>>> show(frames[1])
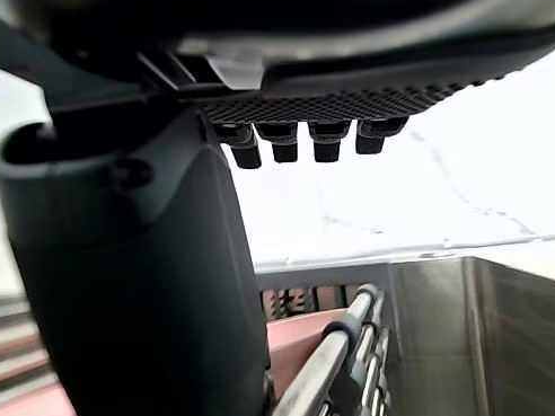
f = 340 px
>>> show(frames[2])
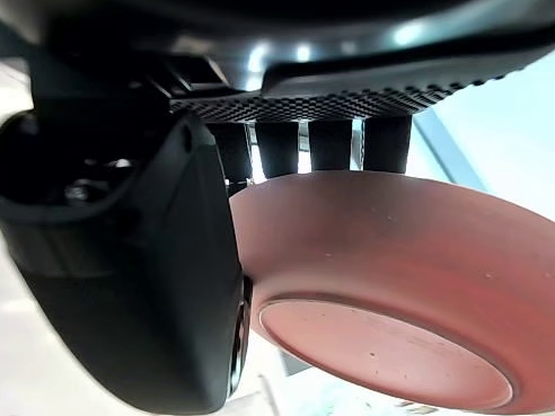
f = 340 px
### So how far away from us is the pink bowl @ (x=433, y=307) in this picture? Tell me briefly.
It's roughly 79mm from the lens.

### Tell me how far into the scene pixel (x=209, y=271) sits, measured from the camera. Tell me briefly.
Estimated at 63mm.

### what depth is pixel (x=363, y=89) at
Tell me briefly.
It's about 64mm away.

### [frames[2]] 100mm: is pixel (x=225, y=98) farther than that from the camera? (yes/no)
No.

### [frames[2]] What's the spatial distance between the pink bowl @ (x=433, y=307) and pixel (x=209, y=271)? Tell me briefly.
54mm or so.

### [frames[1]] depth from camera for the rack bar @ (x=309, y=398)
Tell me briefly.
Roughly 74mm from the viewpoint.

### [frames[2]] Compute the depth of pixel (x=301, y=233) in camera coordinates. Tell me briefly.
I'd estimate 89mm.

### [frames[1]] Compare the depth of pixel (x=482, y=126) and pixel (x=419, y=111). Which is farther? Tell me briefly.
Pixel (x=482, y=126) is further.

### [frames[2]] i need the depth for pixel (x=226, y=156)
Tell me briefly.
It's roughly 114mm from the lens.

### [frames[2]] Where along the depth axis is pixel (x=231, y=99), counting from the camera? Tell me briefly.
Close to 67mm.

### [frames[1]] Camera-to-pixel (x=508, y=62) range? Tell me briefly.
Estimated at 64mm.

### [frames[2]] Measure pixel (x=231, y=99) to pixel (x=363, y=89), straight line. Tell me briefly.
It's about 25mm.

